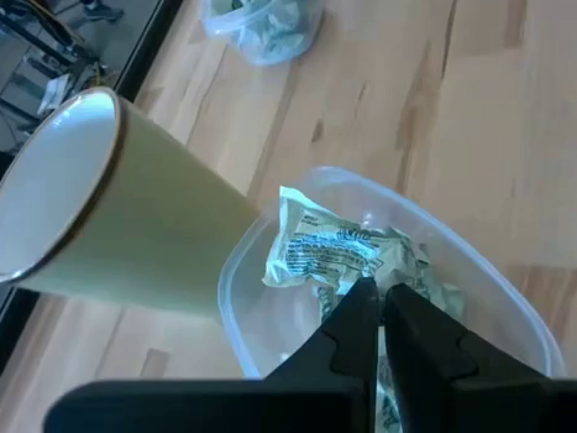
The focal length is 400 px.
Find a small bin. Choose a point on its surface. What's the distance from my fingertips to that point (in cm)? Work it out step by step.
Where the fingertips would meet: at (381, 296), depth ~ 11.0 cm
Small bin: at (271, 26), depth ~ 29.4 cm
Forward = object depth - fingertip depth = 29.4 - 11.0 = 18.4 cm
Right of the fingertips ~ -6.4 cm
Down from the fingertips ~ -16.7 cm
Distance = sqrt(forward**2 + right**2 + down**2) = sqrt(18.4**2 + (-6.4)**2 + (-16.7)**2) = 25.7 cm
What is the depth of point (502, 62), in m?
0.223
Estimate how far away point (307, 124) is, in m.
0.285
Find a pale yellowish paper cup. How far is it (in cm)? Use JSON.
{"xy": [114, 224], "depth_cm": 15.6}
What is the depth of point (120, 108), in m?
0.166
